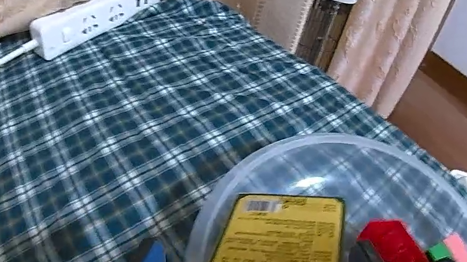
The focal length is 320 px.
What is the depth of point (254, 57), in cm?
35.3
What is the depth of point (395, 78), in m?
1.31
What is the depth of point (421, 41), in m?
1.17
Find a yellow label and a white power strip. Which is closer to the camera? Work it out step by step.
Yellow label: at (279, 247), depth ≈ 15.1 cm
White power strip: at (93, 20), depth ≈ 31.7 cm
Comparison: 15.1 < 31.7
Closer: yellow label
